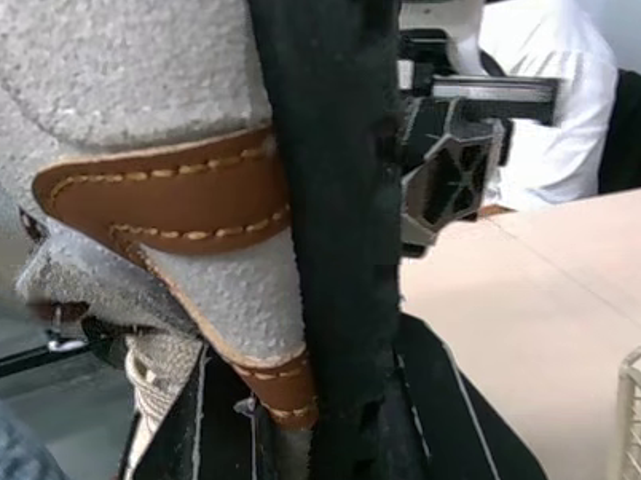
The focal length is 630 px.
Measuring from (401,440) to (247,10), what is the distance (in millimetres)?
46

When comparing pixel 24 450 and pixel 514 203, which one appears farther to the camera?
pixel 514 203

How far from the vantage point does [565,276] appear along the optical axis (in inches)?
21.97

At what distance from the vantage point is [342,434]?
0.242 feet

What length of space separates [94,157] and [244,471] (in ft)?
0.109

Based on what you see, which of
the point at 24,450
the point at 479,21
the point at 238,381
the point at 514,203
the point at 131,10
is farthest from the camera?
the point at 514,203

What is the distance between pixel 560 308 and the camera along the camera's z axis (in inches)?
20.08

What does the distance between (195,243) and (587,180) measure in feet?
3.055

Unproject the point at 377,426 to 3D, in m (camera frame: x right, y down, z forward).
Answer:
(0.006, 0.021, 0.071)

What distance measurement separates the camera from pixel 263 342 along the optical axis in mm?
62

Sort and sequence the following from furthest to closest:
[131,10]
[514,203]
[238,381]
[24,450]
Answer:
[514,203] > [24,450] > [238,381] > [131,10]

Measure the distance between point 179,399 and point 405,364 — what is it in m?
0.027

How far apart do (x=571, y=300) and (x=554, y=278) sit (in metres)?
0.042

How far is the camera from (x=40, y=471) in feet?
2.255

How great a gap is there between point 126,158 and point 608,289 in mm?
539

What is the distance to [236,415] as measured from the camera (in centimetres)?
6.6

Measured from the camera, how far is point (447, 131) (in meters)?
0.153

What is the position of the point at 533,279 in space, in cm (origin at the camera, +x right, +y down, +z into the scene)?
(18.3, 3.6, 56.0)

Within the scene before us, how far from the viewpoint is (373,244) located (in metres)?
0.060

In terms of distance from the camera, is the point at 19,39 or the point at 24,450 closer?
the point at 19,39

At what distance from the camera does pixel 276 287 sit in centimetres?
6.0

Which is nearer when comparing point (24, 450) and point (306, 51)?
point (306, 51)

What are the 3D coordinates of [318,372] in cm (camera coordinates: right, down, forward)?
(0.0, 1.4, 6.7)
